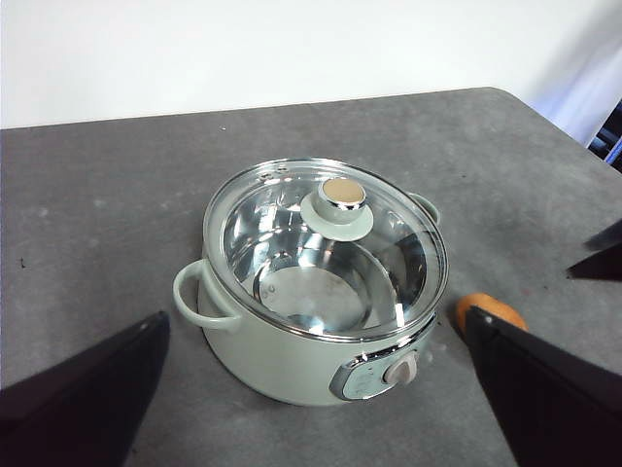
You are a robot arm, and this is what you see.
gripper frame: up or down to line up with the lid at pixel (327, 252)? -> The gripper should go down.
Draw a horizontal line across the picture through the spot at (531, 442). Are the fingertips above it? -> Yes.
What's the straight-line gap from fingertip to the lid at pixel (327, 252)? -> I estimate 16.4 inches.
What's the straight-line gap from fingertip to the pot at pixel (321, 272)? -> I estimate 16.3 inches.
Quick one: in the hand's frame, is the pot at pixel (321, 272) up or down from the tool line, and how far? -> Shift 6.5 inches down.
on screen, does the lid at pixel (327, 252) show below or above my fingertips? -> In the shot, the lid at pixel (327, 252) is above the fingertips.
